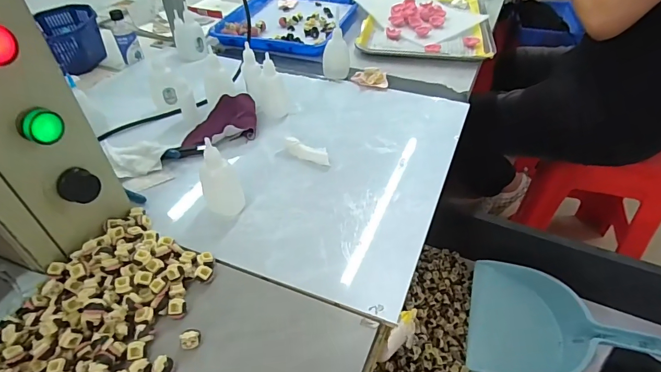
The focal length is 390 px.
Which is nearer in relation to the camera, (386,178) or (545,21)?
(386,178)

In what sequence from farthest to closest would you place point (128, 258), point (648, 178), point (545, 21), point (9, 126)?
point (545, 21) > point (648, 178) > point (128, 258) > point (9, 126)

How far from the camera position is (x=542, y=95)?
85.6cm

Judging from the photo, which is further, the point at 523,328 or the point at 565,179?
the point at 565,179

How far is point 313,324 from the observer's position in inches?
13.45

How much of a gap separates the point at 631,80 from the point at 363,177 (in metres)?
0.72

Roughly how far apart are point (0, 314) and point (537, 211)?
1.12 metres

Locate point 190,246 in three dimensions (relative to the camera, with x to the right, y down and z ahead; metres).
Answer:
(-0.143, 0.062, 0.404)

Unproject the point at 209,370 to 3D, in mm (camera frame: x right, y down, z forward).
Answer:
(-97, 148, 313)

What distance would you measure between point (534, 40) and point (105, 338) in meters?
1.50

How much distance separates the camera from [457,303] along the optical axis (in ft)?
2.21

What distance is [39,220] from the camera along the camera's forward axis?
0.35 metres

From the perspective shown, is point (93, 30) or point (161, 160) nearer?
point (161, 160)

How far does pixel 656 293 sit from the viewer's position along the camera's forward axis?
597mm

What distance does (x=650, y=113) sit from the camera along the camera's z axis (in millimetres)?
812

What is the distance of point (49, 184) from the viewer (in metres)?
0.35

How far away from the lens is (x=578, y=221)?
1409 millimetres

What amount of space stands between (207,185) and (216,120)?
174mm

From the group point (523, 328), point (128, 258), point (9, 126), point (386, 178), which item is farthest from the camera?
point (523, 328)

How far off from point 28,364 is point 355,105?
19.14 inches

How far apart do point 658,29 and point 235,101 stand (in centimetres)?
81.0

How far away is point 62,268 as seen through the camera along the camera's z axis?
0.36m

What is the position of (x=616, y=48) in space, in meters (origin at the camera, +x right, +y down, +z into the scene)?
(0.611, -0.293, 0.822)
